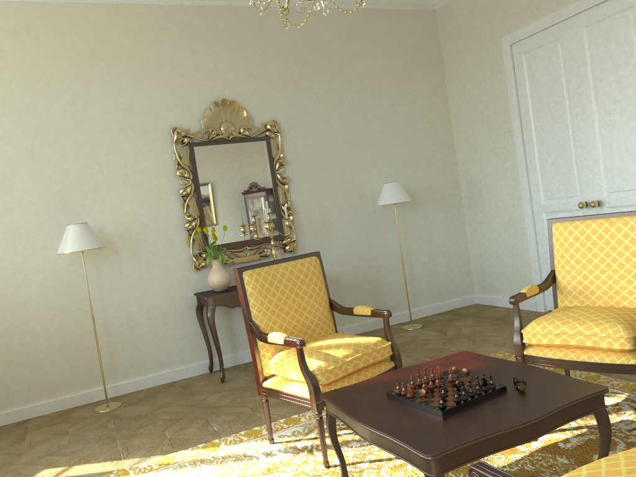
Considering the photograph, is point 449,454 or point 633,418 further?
point 633,418

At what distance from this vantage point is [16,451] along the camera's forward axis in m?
3.88

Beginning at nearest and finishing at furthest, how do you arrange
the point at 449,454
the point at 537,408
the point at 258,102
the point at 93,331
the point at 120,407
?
the point at 449,454 → the point at 537,408 → the point at 120,407 → the point at 93,331 → the point at 258,102

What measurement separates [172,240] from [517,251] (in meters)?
3.56

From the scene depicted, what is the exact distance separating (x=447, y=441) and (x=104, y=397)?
383cm

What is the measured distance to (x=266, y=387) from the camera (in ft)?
10.6

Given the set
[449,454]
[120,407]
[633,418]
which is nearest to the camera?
[449,454]

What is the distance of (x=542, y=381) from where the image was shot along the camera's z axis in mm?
2344

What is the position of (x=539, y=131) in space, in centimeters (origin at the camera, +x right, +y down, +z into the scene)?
(216, -105, 538)

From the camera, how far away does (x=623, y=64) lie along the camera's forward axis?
450cm

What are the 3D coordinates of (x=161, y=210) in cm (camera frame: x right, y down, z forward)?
(-145, -26, 512)

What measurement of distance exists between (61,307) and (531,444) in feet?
12.6

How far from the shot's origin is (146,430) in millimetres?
3919

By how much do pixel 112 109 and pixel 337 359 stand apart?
3.31m

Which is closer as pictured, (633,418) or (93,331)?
(633,418)

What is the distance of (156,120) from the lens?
5.11m

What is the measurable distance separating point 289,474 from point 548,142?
4004mm

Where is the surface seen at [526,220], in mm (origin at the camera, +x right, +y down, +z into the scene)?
(2146, -188, 5655)

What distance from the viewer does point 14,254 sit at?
4614mm

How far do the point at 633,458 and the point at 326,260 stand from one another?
441 cm

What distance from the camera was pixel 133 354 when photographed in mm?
4986

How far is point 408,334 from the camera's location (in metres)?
5.56

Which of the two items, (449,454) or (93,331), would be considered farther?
(93,331)
